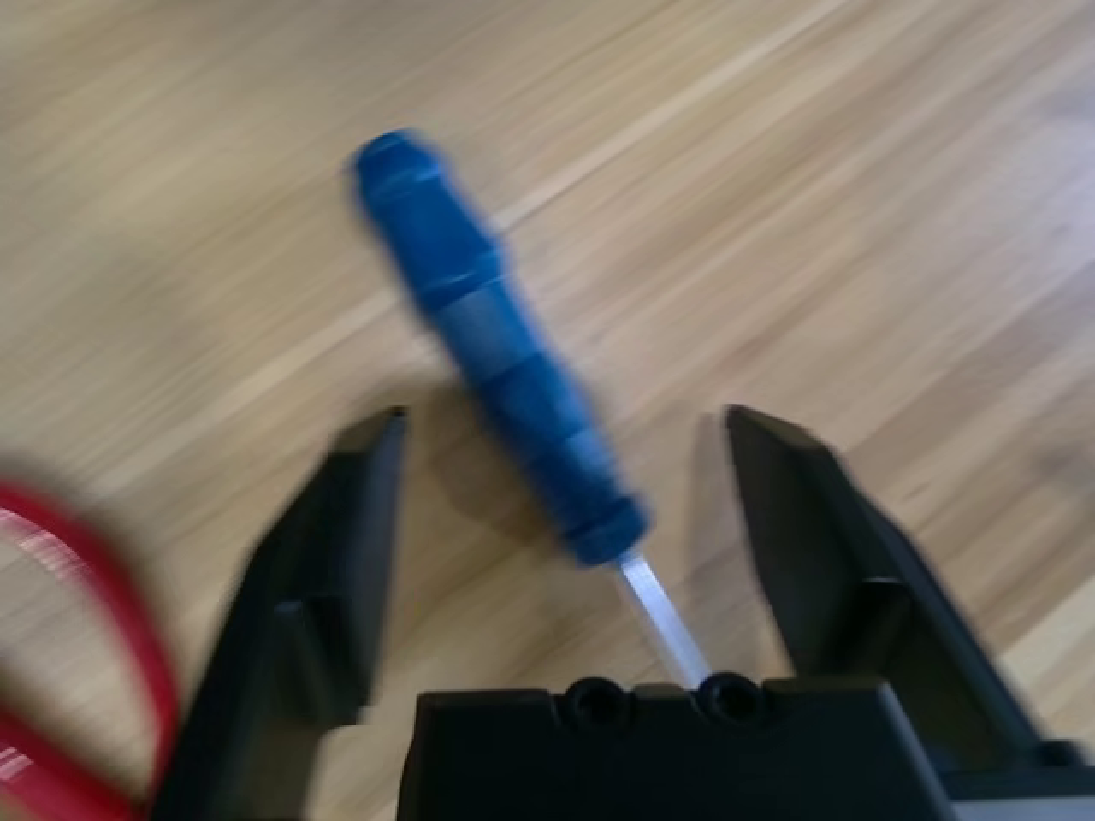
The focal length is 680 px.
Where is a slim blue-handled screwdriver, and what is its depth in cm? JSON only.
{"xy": [503, 368], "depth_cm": 10.9}
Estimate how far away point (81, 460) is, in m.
0.124
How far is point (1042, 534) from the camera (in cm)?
14.1
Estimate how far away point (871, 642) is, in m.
0.085
